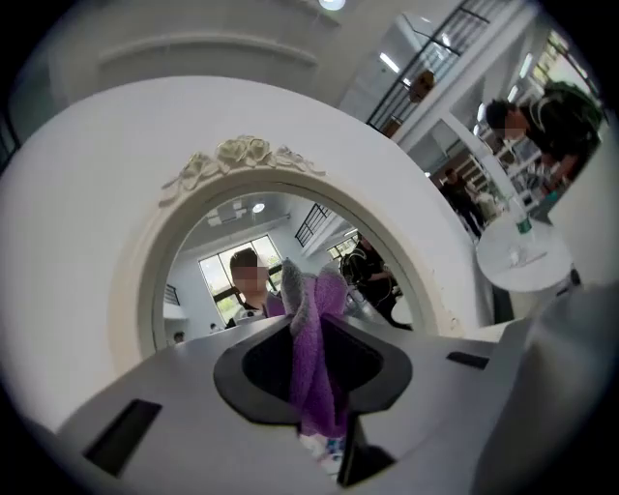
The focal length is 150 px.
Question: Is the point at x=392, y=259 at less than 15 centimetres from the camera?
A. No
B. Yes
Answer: A.

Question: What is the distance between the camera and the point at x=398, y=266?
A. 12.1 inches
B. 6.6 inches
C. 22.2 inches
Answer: A.

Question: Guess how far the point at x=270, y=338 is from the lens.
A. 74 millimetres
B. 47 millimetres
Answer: A.

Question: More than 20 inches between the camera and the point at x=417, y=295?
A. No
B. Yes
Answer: A.

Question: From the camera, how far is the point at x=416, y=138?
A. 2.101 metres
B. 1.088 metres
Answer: A.

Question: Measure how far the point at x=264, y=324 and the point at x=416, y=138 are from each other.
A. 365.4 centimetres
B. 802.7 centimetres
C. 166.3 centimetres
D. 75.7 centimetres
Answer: A.

